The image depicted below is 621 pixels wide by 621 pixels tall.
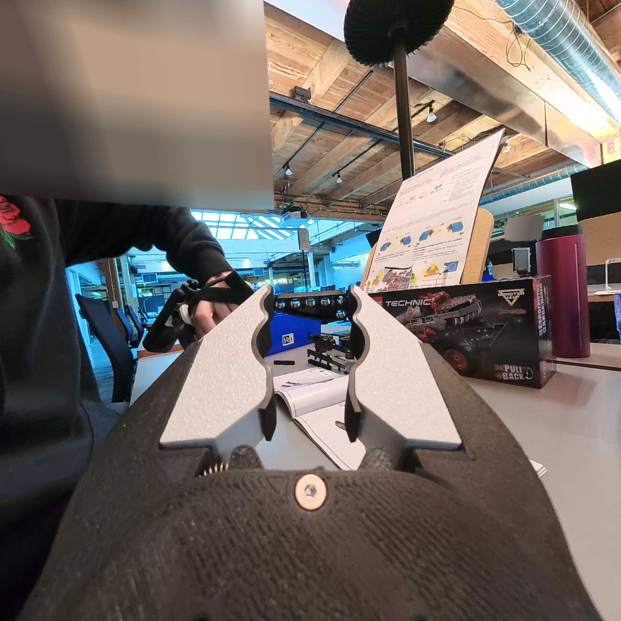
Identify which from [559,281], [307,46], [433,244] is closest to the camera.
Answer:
[559,281]

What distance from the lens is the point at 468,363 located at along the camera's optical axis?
15.39 inches

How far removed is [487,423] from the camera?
66mm

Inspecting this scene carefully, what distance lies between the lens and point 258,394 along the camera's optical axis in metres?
0.073

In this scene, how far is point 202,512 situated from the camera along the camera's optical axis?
4.7cm

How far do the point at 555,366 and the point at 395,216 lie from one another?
538 mm

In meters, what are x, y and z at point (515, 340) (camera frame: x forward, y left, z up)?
(0.342, -0.269, -0.040)

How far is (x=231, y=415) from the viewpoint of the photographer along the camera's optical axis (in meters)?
0.068

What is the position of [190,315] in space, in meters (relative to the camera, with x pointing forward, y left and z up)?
(0.386, 0.177, -0.007)

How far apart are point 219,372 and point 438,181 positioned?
2.584 feet

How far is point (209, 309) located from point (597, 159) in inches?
272.52

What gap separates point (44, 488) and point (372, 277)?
2.293 feet

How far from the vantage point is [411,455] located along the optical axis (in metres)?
0.061

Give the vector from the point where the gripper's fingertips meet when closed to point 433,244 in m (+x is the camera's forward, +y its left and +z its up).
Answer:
(0.448, -0.283, 0.138)

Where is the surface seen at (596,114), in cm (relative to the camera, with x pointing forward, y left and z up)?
(361.3, -396.3, 272.1)

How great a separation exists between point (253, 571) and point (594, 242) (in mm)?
1862

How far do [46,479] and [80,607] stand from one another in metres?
0.255

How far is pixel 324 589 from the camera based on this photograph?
0.039 m

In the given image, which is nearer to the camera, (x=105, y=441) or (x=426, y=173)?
(x=105, y=441)

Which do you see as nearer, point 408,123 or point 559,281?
point 559,281

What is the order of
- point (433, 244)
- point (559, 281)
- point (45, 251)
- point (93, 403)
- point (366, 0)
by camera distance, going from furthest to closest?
point (366, 0) > point (433, 244) > point (559, 281) > point (93, 403) > point (45, 251)

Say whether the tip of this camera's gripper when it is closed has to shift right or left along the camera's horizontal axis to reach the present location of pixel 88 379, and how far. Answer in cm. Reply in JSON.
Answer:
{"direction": "left", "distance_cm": 29.0}

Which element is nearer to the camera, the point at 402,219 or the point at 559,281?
the point at 559,281

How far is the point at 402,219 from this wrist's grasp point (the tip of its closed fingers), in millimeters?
679

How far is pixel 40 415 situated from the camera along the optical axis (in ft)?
0.698

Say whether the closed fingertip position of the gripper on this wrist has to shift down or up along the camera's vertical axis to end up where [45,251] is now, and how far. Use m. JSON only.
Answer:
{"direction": "up", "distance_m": 0.040}

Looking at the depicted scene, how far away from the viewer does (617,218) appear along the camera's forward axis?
1159 mm
